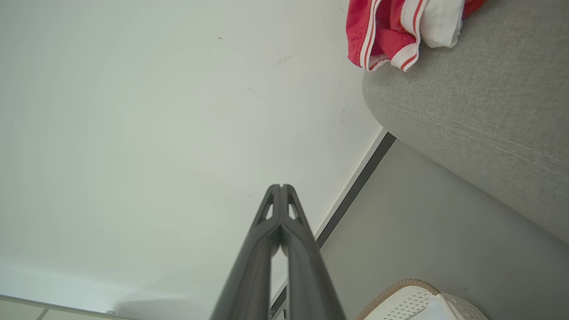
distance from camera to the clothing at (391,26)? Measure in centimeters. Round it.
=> The camera is 22 cm from the clothing at (391,26).
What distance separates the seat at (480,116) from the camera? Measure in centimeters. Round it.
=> It's about 18 cm away.
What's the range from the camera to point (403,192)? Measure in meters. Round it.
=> Looks like 0.63 m.
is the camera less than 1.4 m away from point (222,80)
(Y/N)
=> Y.
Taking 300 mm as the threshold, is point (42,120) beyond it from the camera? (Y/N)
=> Y.
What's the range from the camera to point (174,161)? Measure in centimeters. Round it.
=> Close to 66 cm.
